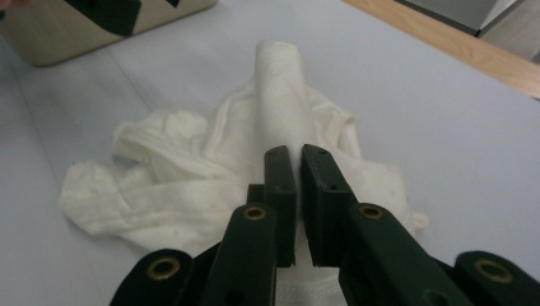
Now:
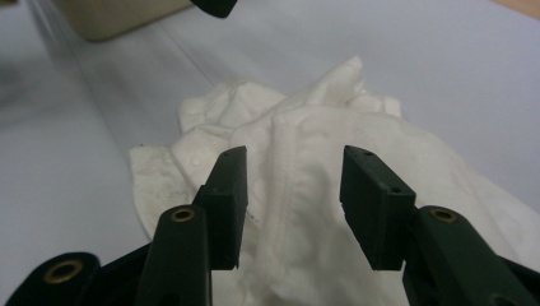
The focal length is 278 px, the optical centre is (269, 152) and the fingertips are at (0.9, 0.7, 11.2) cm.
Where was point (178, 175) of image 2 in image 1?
[105, 193]
